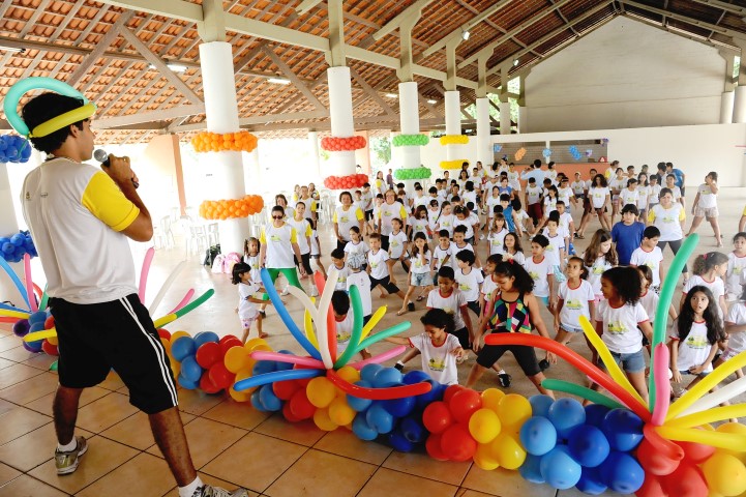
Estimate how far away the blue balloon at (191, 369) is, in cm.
329.9
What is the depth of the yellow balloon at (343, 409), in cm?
274.6
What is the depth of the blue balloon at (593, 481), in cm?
222.7
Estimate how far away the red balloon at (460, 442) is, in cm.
240.6
